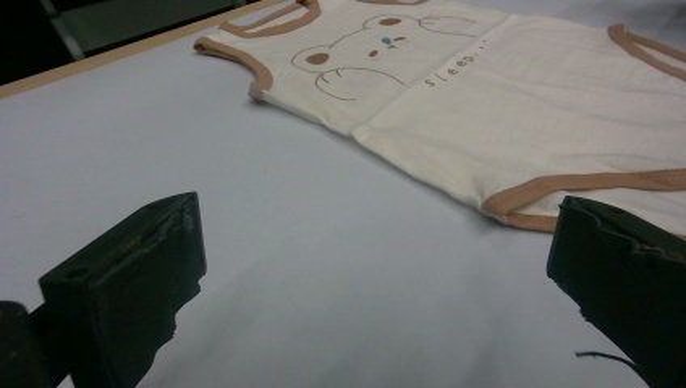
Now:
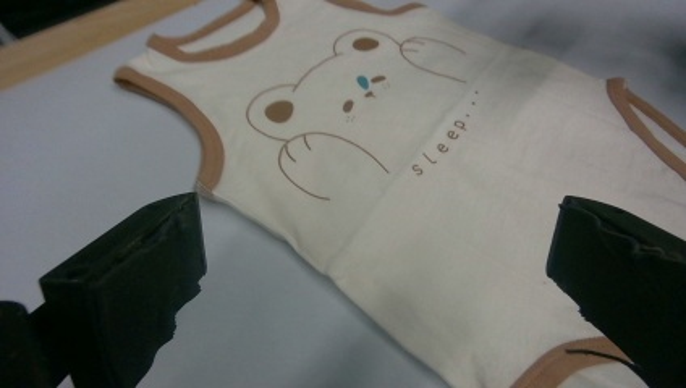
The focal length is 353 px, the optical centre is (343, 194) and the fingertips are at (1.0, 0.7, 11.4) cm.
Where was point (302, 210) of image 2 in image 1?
[332, 105]
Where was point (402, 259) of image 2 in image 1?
[413, 127]
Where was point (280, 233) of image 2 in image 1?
[313, 117]
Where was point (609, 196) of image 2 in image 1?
[607, 93]
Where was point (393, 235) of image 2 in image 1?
[407, 115]
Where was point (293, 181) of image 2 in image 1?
[326, 92]
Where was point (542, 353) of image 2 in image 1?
[535, 177]
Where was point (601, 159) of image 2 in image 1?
[601, 73]
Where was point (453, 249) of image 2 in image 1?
[459, 123]
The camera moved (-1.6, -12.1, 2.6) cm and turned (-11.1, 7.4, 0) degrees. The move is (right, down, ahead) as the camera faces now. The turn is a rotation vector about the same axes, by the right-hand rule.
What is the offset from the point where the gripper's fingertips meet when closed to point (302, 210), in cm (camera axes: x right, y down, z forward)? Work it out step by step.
Match in image 1: (332, 105)
Lens distortion: small
Without the rotation = (332, 105) rotated by (11.1, -7.4, 0) degrees = (283, 26)
Disparity in y = 26 − 210 = -184 px
Pixels from centre = 26 − 194 = -168 px
Depth = (focal length × move down − pixels from centre × move ahead) / disparity = (353 × (-12.1) − (-168) × 2.6) / (-184) = (-4271.3 − (-436.8)) / (-184) = -3834.5 / (-184) = 20.8 cm
Right of the camera = (x − centre x) × depth / focal length = (302 − 343) × 20.8 / 353 = -2.4 cm
Down from the camera = (y − centre y) × depth / focal length = (210 − 194) × 20.8 / 353 = 0.9 cm
From the fingertips = (right, down, depth) − fingertips = (-2.4, 0.9, 20.8) − (1.0, 0.7, 11.4) = (-3.4, 0.2, 9.4) cm
Is that point where the fingertips would close? no
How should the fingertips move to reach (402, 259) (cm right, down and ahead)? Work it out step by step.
Match in image 1: (413, 127)
Lens distortion: small
Without the rotation = (413, 127) rotated by (11.1, -7.4, 0) degrees = (369, 54)
Disparity in y = 54 − 259 = -205 px
Pixels from centre = 54 − 194 = -140 px
Depth = (focal length × move down − pixels from centre × move ahead) / disparity = (353 × (-12.1) − (-140) × 2.6) / (-205) = (-4271.3 − (-364)) / (-205) = -3907.3 / (-205) = 19.1 cm
Right of the camera = (x − centre x) × depth / focal length = (402 − 343) × 19.1 / 353 = 3.2 cm
Down from the camera = (y − centre y) × depth / focal length = (259 − 194) × 19.1 / 353 = 3.5 cm
From the fingertips = (right, down, depth) − fingertips = (3.2, 3.5, 19.1) − (1.0, 0.7, 11.4) = (2.2, 2.8, 7.7) cm
Is that point where the fingertips would close? no
